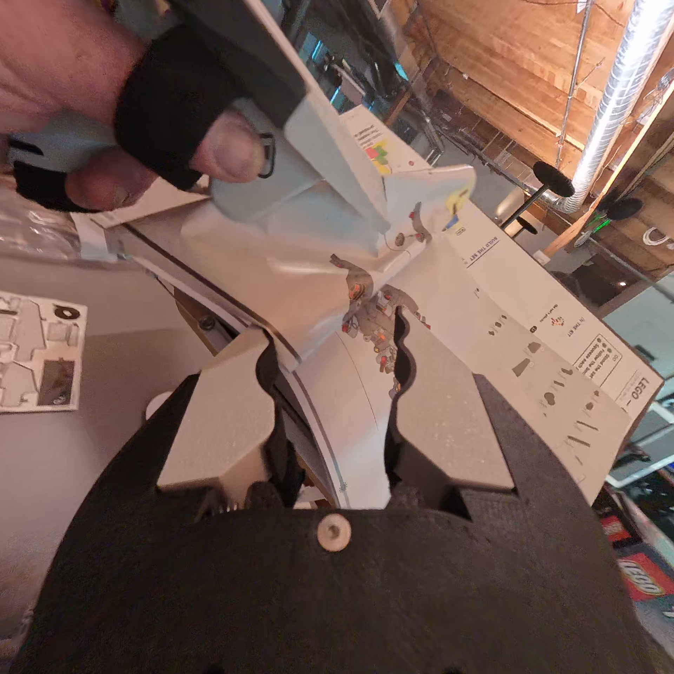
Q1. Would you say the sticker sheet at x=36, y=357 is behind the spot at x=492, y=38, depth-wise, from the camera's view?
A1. no

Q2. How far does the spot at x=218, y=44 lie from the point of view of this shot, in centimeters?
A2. 7.3 centimeters

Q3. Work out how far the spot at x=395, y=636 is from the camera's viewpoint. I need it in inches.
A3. 1.5 inches

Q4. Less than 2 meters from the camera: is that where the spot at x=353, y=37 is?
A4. no

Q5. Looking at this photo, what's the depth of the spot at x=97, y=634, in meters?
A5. 0.039 meters

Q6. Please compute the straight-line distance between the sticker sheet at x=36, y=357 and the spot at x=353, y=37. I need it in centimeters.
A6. 699.4 centimeters

